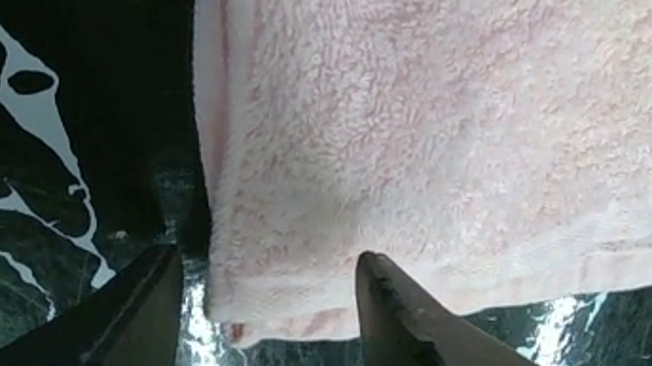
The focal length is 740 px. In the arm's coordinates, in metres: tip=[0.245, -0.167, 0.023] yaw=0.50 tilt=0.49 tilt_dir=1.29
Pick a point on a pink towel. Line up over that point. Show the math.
Pink towel: at (537, 10)
Where the gripper would land: (261, 261)
Gap right in the picture ≈ 0.057 m
Gap up in the picture ≈ 0.048 m
Picture right, in the arm's axes = (cos(yaw), sin(yaw)) = (cos(0.50), sin(0.50)) = (0.878, 0.479)
Picture up, in the arm's axes = (-sin(yaw), cos(yaw)) = (-0.479, 0.878)
Move = gap right · picture right + gap up · picture up = 0.057 · (0.878, 0.479) + 0.048 · (-0.479, 0.878) = (0.027, 0.069) m
New position = tip + move = (0.245, -0.167) + (0.027, 0.069) = (0.272, -0.098) m
Length of the move = √(0.027² + 0.069²) = 0.074 m
Already lined up (within 0.02 m)? 0.074 ≥ 0.02, so no
